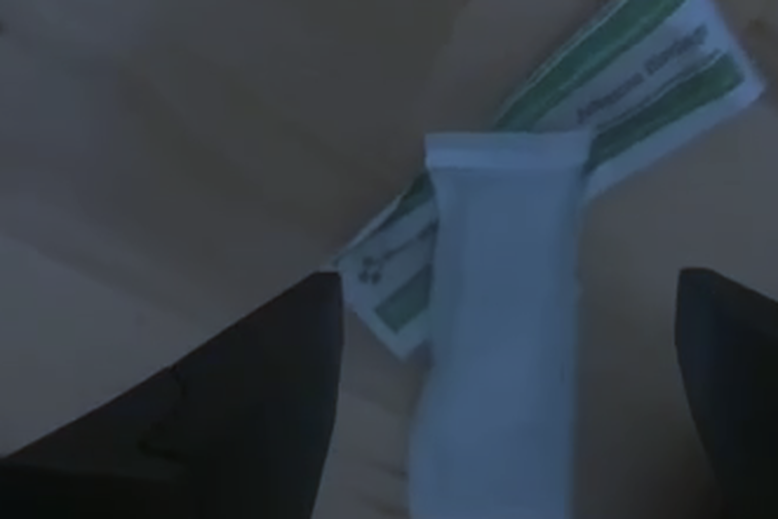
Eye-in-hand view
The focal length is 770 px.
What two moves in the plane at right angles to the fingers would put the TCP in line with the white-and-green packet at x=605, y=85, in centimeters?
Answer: 1.9 right / 2.0 up
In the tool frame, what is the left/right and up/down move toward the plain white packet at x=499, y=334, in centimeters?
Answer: 0.0 left / 3.1 down
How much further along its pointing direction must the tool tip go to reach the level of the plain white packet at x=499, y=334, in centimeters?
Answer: 4.0
